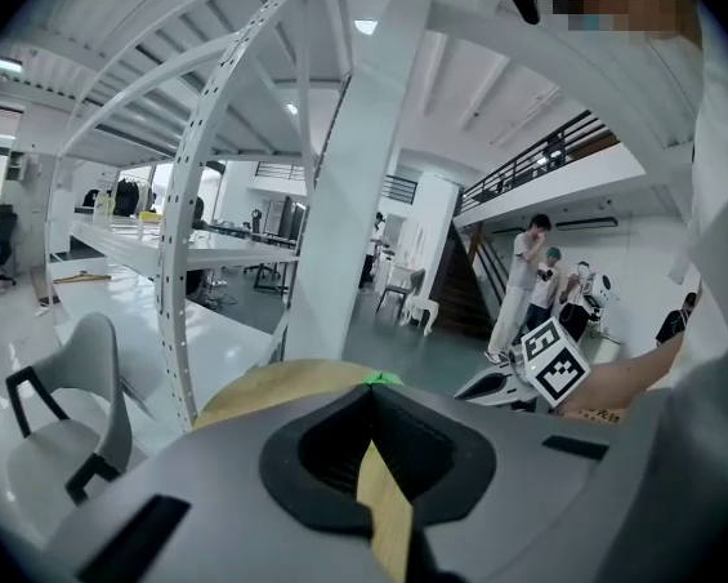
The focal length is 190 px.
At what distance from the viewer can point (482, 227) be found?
3.89 m

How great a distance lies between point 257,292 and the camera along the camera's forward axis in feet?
8.16

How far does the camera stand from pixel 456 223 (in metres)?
4.95

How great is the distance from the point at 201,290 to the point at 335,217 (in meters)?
1.86

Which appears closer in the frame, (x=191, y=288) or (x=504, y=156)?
(x=191, y=288)

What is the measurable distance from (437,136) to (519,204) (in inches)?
131.27

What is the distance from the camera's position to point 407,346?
6.689 ft

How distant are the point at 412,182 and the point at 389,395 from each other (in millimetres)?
5533

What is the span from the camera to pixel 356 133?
0.57m

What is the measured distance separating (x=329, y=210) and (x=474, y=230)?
178.40 inches

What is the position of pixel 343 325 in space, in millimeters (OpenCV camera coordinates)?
(-76, 127, 707)

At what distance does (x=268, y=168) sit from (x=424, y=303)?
4.94 metres

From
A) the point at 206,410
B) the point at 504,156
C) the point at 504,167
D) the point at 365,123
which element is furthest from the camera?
the point at 504,156

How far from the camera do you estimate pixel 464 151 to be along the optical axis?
4258 millimetres

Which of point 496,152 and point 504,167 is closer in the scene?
point 504,167

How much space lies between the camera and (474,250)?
389.2 centimetres

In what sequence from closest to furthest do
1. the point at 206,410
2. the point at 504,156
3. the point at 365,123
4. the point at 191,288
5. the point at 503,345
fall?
the point at 206,410, the point at 365,123, the point at 191,288, the point at 503,345, the point at 504,156

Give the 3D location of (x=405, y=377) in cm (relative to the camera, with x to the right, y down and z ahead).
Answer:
(33.3, 69.7, 147.7)

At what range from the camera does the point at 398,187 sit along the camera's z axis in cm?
471.8

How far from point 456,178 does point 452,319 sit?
404.2 centimetres

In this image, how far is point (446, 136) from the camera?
13.786 ft

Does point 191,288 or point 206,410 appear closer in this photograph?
point 206,410

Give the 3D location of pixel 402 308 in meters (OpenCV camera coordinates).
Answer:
(0.588, 0.265, 2.902)
